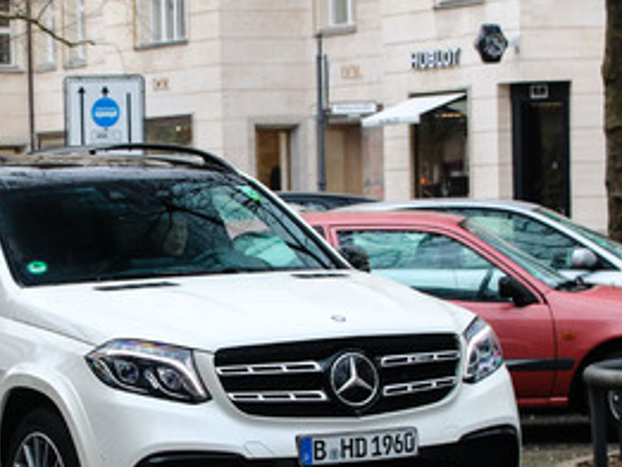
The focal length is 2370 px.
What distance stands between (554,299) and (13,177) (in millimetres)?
6412

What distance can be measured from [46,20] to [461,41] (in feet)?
55.0

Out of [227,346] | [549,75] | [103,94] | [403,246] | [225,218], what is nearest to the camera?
[227,346]

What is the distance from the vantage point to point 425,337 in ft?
30.7

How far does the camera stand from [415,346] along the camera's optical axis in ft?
30.6

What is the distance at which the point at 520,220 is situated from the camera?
17736 millimetres

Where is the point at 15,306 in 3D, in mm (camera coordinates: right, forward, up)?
(-1209, 9644, -296)

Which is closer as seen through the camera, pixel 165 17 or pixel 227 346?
pixel 227 346

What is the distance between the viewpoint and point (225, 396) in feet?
29.3

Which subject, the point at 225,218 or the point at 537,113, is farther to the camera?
the point at 537,113

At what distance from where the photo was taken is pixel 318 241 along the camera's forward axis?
10.7 m

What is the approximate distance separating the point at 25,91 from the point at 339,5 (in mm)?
11608

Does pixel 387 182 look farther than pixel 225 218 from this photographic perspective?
Yes

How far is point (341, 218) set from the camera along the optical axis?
56.3ft

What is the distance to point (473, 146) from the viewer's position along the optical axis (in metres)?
45.6

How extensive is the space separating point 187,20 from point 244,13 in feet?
5.74

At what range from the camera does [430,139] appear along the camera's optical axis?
1858 inches

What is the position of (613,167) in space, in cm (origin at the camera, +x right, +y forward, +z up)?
(261, 2082, 56)

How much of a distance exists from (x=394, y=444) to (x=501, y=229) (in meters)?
8.67

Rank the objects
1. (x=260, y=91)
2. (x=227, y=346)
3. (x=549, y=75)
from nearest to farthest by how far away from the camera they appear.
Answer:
(x=227, y=346) → (x=549, y=75) → (x=260, y=91)

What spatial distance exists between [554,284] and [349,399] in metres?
7.32

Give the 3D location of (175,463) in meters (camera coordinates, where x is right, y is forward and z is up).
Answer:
(-0.51, 8.85, -0.86)

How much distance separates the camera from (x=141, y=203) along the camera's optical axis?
10.4 metres
